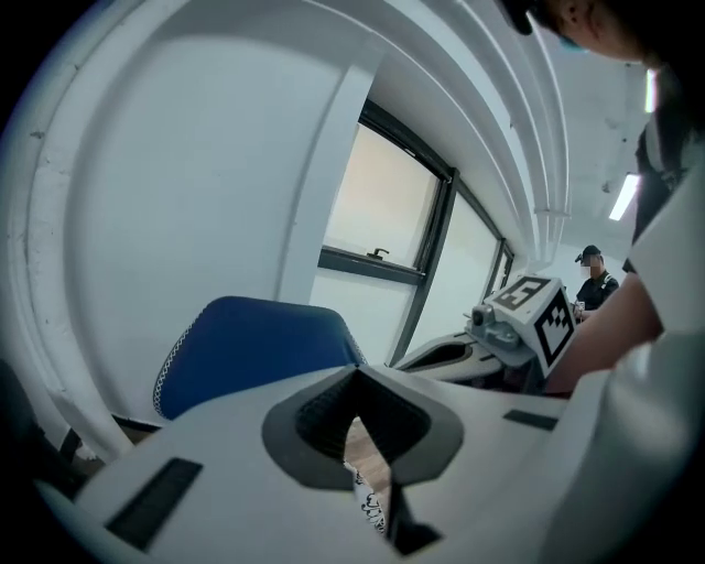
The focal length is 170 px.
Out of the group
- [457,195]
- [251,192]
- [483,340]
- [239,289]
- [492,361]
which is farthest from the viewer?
[457,195]

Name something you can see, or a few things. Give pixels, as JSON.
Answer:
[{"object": "person", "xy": [595, 281]}]

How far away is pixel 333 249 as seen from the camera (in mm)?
778

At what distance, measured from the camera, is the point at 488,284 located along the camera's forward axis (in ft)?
6.368

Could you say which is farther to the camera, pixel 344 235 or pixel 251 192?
pixel 344 235

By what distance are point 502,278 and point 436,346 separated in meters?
3.238

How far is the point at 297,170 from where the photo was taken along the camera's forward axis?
381 mm

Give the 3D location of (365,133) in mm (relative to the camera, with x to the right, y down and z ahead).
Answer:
(61, -762, 686)

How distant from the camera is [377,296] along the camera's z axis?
1.016m

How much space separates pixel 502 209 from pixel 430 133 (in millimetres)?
1067

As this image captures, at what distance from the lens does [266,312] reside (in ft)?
0.927

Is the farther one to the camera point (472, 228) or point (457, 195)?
point (472, 228)

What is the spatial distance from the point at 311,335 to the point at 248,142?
19.22 inches

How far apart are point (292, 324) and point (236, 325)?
3.99 inches

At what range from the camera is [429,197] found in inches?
39.98

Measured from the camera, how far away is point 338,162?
40.6cm

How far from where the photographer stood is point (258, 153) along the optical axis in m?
0.323

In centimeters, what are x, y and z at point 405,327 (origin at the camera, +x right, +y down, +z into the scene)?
(40.1, 34.9, 121.5)
